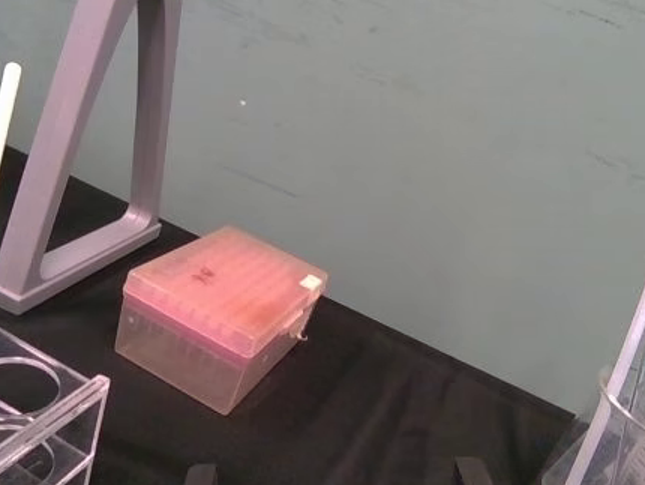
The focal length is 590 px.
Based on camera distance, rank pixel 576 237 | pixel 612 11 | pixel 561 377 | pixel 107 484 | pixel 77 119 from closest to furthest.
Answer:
pixel 107 484 → pixel 77 119 → pixel 612 11 → pixel 576 237 → pixel 561 377

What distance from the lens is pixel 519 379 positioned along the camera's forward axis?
0.76m

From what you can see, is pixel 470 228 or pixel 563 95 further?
pixel 470 228

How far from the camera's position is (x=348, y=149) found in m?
0.74

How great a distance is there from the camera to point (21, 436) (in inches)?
6.94

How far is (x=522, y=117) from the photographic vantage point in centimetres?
67.3

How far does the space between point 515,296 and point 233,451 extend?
51.7 cm

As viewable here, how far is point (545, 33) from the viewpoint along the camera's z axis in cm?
64.4

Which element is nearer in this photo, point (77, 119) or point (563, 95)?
point (77, 119)

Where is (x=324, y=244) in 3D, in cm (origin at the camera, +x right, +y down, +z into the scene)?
(0.3, 0.2, 78.6)

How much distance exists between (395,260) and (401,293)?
0.150 feet

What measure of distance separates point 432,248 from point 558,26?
0.28m

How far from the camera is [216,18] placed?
74.2 centimetres

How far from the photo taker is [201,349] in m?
0.31

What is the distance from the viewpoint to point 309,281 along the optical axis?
1.255ft

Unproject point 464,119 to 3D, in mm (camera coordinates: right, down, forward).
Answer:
(162, -141, 691)

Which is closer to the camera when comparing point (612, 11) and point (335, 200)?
point (612, 11)

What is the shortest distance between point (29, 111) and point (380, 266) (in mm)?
567

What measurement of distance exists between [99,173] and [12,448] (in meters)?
0.73

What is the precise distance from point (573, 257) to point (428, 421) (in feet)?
1.31

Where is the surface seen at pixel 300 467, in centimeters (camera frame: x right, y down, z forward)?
(-1.2, 12.0, 30.8)

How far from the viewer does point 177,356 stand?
322mm

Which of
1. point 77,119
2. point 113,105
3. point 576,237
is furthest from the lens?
point 113,105
